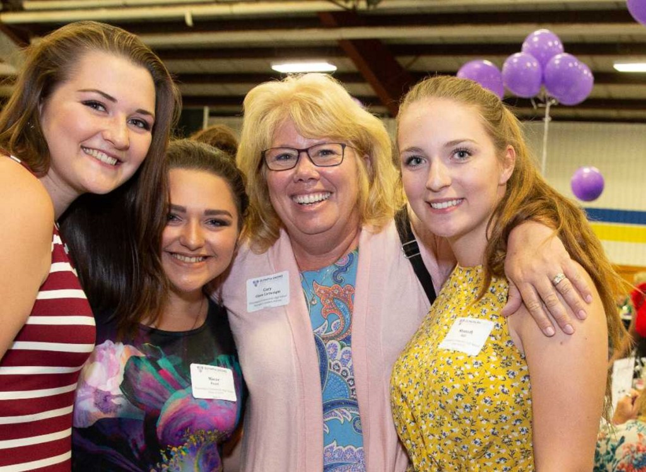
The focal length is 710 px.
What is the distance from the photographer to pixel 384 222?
2555 mm

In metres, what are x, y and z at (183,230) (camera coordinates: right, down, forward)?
(-0.46, -0.02, 2.34)

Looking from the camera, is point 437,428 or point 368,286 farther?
point 368,286

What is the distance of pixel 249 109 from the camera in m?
2.60

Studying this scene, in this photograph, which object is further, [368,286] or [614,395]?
[614,395]

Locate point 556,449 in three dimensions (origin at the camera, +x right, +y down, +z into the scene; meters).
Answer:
(0.54, 0.50, 1.65)

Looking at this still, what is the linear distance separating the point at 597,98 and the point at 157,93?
12.3m

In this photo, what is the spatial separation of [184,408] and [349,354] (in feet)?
1.85

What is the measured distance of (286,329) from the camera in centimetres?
241

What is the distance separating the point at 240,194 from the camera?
2.54 meters

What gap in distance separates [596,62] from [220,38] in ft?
19.5

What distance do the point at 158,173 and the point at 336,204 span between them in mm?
630

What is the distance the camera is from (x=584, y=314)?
162 cm

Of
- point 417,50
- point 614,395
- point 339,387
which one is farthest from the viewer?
point 417,50

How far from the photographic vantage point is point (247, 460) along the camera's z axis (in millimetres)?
2439

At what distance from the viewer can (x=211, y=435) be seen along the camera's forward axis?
7.57ft

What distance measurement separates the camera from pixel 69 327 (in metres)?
1.69

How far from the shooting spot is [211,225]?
2.41 meters

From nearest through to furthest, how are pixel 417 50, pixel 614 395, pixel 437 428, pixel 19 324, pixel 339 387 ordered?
pixel 19 324 < pixel 437 428 < pixel 339 387 < pixel 614 395 < pixel 417 50

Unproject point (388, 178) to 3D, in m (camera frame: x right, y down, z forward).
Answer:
(0.24, -0.21, 2.60)

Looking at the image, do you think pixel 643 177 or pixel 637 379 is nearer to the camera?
pixel 637 379

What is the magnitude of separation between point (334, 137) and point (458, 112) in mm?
587

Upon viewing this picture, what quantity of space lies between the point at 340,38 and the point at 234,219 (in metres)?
8.50
